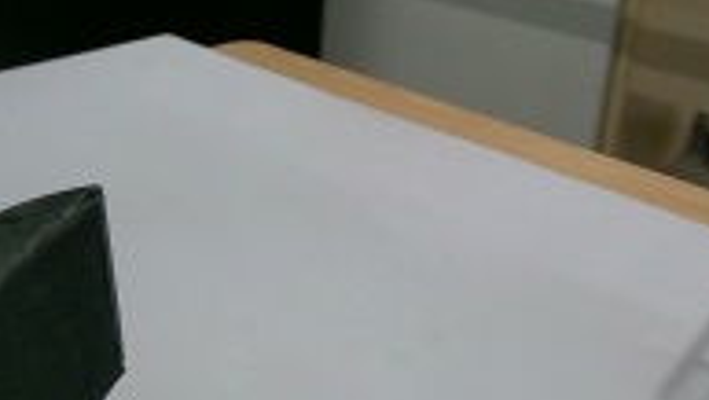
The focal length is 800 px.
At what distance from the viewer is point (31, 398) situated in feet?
0.257

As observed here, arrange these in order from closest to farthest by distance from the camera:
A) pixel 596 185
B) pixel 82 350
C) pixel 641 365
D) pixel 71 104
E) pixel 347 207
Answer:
1. pixel 82 350
2. pixel 641 365
3. pixel 347 207
4. pixel 596 185
5. pixel 71 104

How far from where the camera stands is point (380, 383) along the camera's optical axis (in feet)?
1.079

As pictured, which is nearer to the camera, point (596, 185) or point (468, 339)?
point (468, 339)

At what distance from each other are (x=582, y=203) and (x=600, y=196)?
0.017 m

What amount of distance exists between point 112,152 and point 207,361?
8.67 inches

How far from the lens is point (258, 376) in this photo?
331 mm

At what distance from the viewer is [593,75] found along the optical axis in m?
1.579

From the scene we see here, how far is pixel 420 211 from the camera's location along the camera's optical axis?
18.20 inches

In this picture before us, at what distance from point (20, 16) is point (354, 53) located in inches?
31.01

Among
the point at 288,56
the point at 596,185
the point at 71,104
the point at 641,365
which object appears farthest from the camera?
the point at 288,56

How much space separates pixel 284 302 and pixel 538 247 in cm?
14.5

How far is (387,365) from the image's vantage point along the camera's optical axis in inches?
13.38

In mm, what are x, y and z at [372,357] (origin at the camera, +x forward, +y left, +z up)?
(343, -8, -67)

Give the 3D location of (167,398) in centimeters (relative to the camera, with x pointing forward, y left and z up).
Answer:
(31.8, 7.2, -7.7)

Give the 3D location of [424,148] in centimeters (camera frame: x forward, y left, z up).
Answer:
(54.0, -4.8, 3.5)

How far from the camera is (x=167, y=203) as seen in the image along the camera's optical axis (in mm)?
459

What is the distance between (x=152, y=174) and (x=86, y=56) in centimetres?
23.3

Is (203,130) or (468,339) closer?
(468,339)

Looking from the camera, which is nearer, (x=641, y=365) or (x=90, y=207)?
(x=90, y=207)

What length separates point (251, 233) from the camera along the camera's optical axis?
0.433 m

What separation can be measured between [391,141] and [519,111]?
4.026 ft

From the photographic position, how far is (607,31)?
1.524 metres
